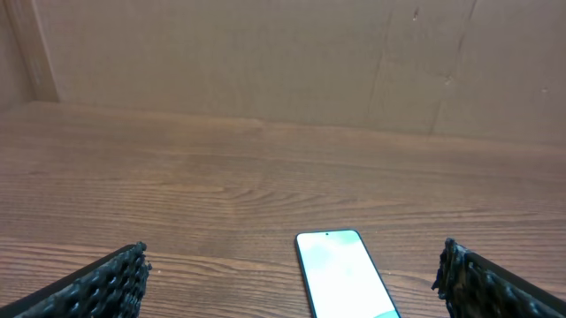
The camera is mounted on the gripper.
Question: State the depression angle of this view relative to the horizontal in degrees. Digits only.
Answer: 31

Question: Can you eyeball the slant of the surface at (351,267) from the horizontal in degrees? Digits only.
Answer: 0

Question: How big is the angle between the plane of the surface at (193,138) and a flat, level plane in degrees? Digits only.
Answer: 0

